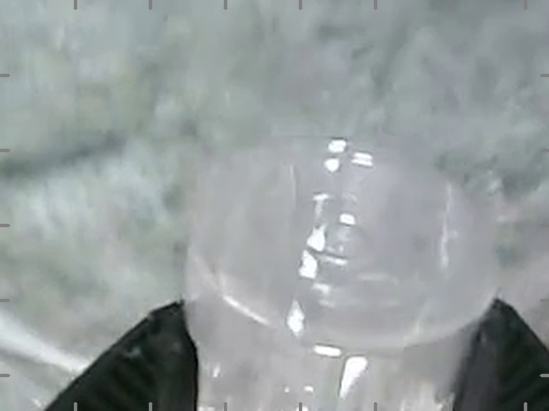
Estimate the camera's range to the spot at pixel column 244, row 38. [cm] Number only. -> 17.2
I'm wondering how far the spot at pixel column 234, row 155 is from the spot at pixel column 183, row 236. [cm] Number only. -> 2.4
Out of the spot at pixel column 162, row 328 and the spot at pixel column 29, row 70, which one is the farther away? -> spot at pixel column 29, row 70
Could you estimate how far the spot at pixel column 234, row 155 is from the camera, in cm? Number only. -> 18.5
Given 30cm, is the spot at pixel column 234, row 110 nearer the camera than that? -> yes
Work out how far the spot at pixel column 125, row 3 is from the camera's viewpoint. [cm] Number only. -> 16.9
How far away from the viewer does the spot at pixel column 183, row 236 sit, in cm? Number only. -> 19.7
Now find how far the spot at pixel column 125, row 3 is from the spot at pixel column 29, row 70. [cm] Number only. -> 2.5
